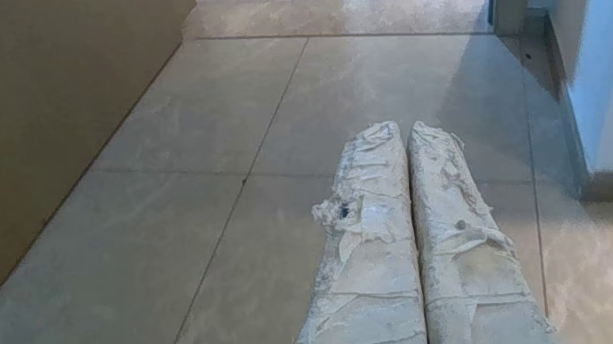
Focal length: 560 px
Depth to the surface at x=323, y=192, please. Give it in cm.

118.1cm.

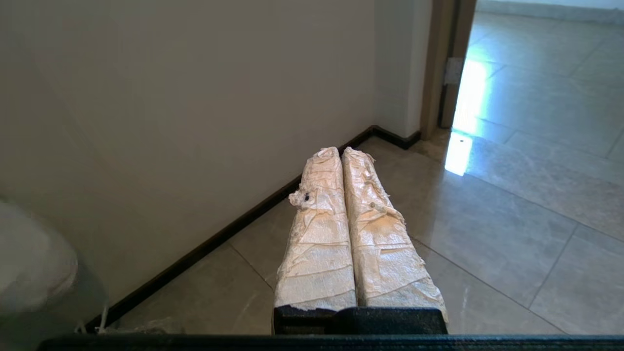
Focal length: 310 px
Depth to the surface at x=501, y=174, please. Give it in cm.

111.6cm.

